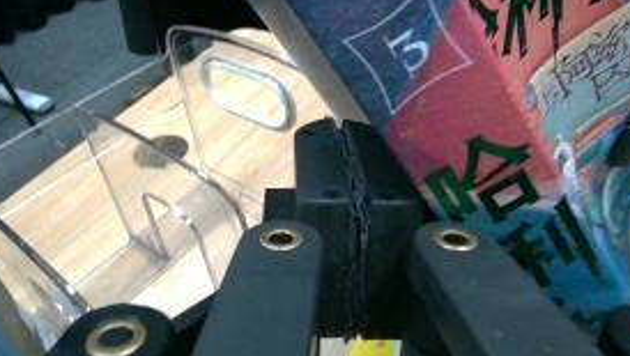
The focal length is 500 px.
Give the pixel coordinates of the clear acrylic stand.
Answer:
[164, 164]

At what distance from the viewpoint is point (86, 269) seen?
360mm

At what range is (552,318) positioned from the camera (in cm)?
6.3

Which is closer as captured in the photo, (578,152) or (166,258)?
(578,152)

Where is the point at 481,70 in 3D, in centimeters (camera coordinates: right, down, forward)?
(3.1, -2.0, 9.2)

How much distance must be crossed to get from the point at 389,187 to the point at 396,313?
0.024m

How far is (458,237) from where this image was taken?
8.1cm

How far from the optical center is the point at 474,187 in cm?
9.0

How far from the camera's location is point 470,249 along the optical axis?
7.8cm

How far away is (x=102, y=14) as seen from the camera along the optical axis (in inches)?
91.68

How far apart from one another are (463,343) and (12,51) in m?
2.491

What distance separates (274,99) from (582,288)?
229mm

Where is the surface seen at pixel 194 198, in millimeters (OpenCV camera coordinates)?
(-65, 11, 265)

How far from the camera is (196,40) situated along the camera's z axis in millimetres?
320

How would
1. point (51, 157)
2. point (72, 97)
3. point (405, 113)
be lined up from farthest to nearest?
1. point (72, 97)
2. point (51, 157)
3. point (405, 113)

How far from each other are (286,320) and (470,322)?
2.3 centimetres

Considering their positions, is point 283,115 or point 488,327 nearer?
point 488,327

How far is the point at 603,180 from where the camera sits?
152 mm
